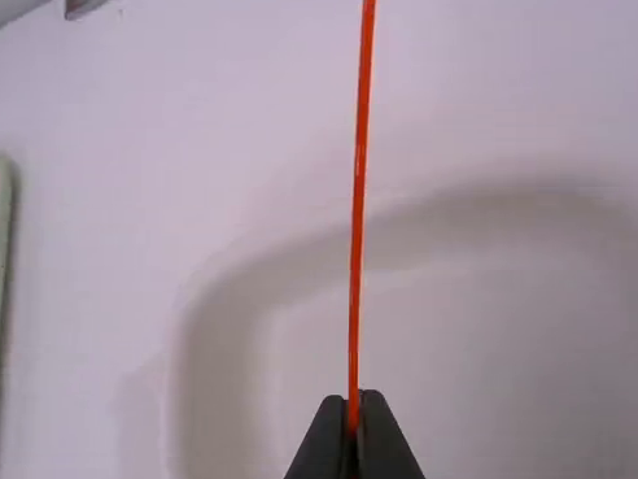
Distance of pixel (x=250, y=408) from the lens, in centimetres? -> Roughly 22.7 cm from the viewpoint.
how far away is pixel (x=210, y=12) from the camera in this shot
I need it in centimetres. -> The camera is 30.9 cm from pixel (x=210, y=12).
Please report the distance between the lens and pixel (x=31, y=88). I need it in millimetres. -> It's 374 mm away.
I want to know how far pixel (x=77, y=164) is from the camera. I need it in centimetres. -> Depth: 33.0 cm.
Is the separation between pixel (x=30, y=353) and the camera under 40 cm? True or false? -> true
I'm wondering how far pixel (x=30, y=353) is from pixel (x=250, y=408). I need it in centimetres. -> It comes to 15.9 cm.
